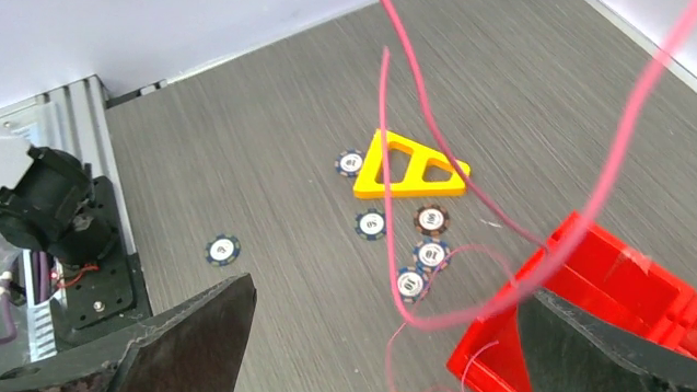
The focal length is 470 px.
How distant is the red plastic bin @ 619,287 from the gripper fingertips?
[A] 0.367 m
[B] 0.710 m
A
